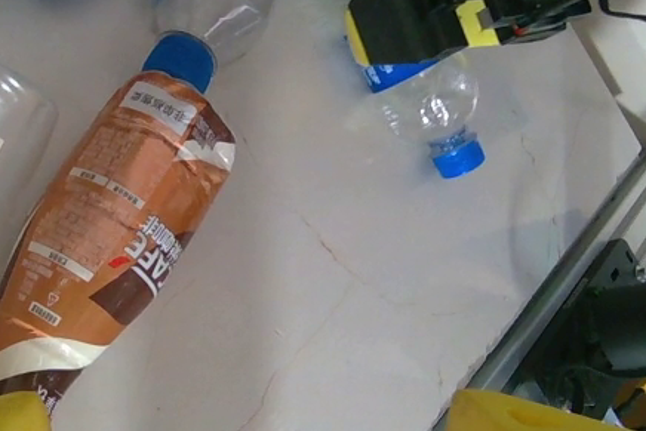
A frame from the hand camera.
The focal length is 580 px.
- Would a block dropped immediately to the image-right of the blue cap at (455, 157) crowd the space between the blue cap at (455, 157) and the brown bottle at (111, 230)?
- No
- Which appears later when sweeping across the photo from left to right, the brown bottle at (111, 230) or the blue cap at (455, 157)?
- The blue cap
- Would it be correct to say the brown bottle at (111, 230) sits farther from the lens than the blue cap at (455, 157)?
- No
